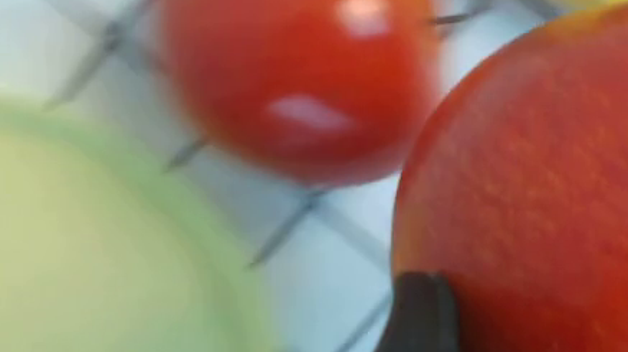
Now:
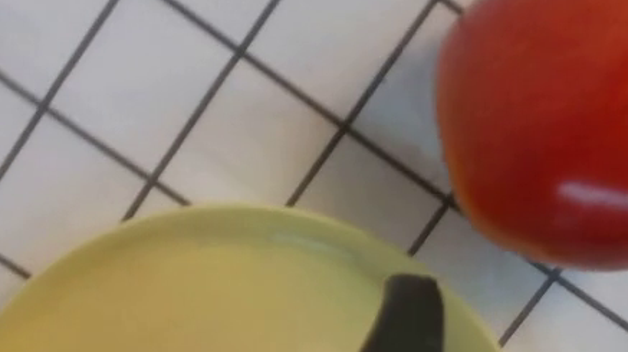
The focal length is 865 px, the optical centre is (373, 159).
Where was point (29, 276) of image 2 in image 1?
out of view
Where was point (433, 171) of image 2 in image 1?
hidden
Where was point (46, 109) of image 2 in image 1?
out of view
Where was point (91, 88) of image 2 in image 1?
out of view
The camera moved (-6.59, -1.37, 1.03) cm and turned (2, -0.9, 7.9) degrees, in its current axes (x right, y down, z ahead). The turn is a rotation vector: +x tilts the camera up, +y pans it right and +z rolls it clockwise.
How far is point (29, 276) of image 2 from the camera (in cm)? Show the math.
In image 1: out of view, so can't triangulate
Depth by eye ≈ 28.7 cm
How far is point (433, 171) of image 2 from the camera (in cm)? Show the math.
In image 1: hidden, so can't triangulate
Depth by eye ≈ 27.0 cm
